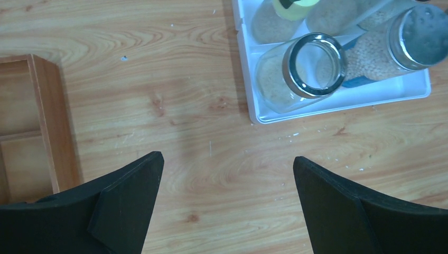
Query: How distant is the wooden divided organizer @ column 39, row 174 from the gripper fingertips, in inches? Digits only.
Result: 12
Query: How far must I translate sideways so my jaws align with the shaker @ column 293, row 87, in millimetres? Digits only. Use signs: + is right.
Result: +68
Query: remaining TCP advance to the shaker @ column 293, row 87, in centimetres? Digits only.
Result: 11
